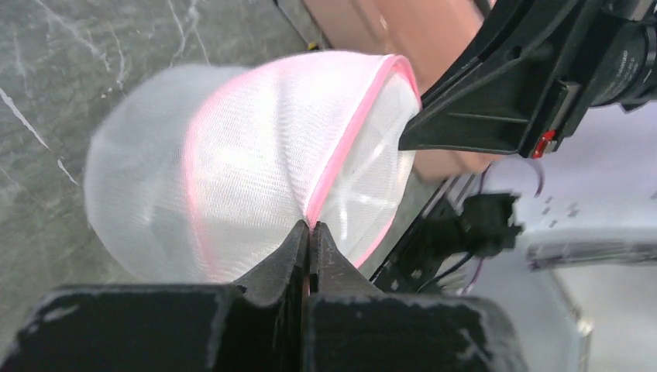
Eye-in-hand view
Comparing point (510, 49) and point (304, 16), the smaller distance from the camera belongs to point (510, 49).
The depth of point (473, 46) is 0.20 metres.
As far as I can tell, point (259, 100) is 0.17 metres from the camera.
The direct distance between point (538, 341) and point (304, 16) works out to 0.78 metres.
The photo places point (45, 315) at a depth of 0.03 metres.
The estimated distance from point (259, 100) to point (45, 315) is 0.15 metres.
